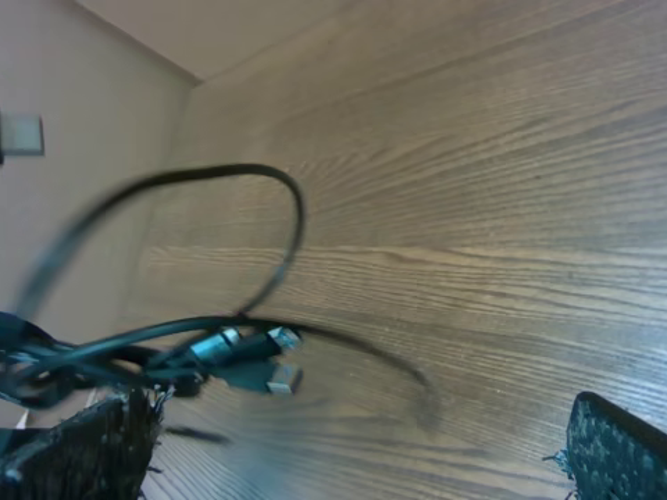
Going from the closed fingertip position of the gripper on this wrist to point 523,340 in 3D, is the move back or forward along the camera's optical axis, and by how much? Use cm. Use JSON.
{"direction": "forward", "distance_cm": 24.9}

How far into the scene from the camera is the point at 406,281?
1.457 feet

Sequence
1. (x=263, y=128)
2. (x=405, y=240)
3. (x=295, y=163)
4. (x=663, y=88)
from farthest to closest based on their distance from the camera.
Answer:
(x=263, y=128) > (x=295, y=163) > (x=405, y=240) > (x=663, y=88)

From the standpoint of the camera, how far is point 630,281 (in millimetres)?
299

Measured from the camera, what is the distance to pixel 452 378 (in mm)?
380

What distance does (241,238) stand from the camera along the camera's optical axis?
0.700 metres

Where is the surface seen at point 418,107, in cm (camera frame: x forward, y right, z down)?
(49.8, 9.6, -15.9)

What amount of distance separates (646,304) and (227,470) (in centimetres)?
50.2

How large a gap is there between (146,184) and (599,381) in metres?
0.962

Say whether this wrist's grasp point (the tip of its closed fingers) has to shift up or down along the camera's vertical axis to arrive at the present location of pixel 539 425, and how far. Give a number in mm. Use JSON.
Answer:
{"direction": "down", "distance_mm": 94}

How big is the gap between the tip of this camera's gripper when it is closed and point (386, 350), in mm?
353

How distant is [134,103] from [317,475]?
86.8cm

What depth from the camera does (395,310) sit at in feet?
1.459

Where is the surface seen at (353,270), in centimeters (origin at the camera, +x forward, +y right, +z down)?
(50.4, 2.4, 2.2)

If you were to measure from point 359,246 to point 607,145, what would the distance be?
0.865 feet

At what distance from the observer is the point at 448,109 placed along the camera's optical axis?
46.6 cm

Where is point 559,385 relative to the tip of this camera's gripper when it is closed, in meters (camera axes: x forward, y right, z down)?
(0.220, 0.157, 0.064)

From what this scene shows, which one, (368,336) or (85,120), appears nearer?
(368,336)

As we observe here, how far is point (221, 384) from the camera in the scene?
24.81 inches

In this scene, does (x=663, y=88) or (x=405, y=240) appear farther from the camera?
(x=405, y=240)

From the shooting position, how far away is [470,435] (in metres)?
0.354

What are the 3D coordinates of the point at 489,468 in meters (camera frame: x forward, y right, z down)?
(0.336, 0.120, 0.167)

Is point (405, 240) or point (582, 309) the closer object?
point (582, 309)

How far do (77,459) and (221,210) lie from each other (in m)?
0.722

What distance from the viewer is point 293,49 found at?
75.4 centimetres

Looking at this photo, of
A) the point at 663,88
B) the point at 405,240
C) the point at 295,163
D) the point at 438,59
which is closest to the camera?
the point at 663,88

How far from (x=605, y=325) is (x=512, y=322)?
0.229ft
